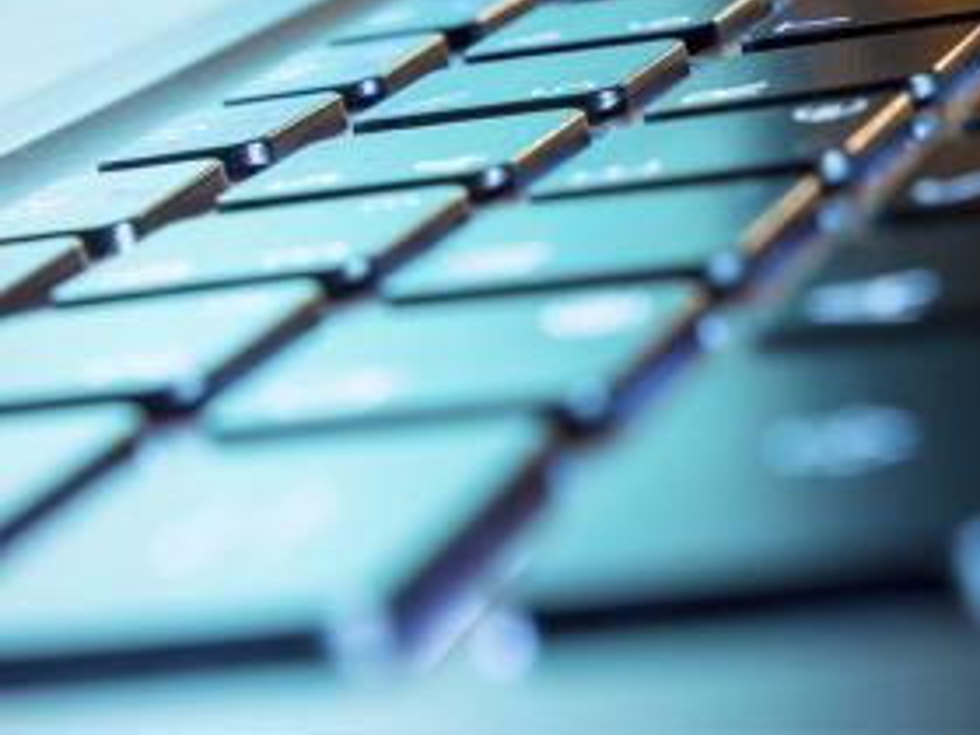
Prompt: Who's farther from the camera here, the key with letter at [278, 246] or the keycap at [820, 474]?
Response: key with letter

